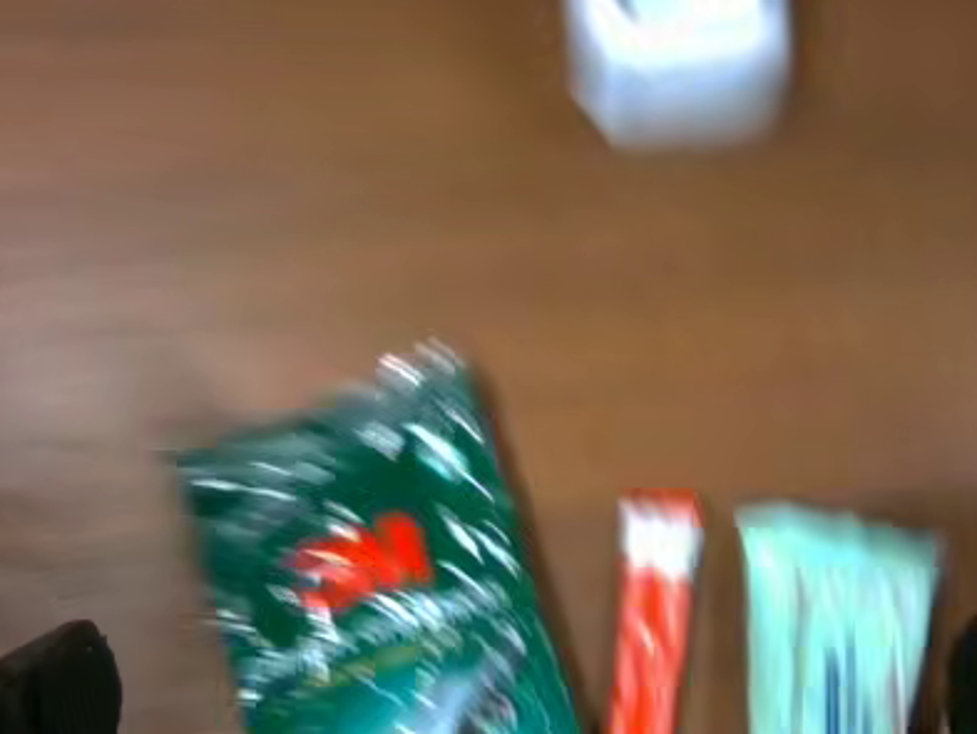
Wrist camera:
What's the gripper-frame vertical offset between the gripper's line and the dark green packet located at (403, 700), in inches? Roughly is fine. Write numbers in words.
Eight inches down.
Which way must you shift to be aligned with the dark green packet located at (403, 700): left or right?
Left.
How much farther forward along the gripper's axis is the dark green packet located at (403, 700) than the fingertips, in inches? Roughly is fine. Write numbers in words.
Seven inches.
